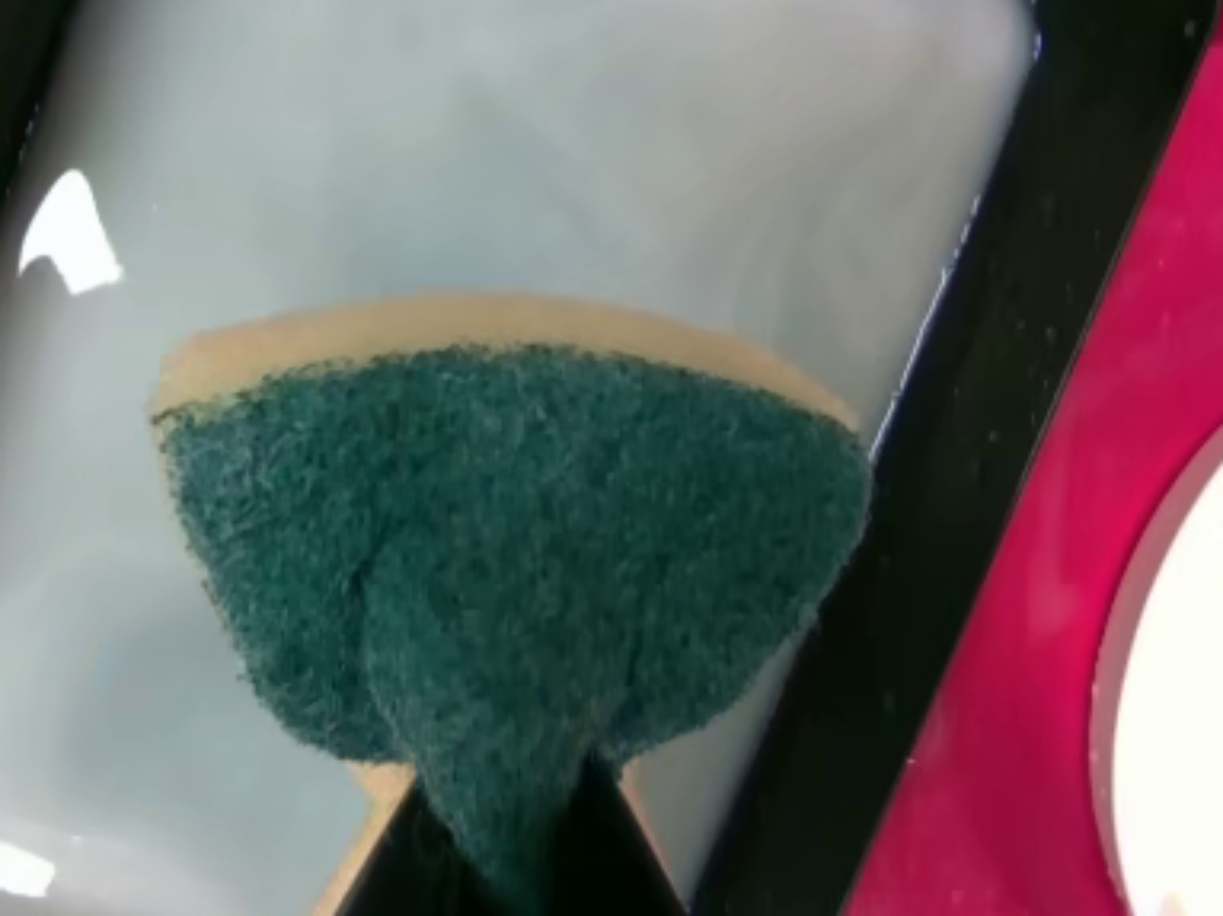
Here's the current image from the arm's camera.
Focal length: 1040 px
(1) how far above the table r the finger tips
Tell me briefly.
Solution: The tips are 11.0cm up.
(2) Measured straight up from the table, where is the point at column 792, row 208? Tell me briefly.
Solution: Its height is 0.0cm.
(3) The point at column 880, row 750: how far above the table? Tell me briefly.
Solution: It's 3.6cm up.
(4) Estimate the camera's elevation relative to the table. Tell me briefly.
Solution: The camera is at 20.1cm.
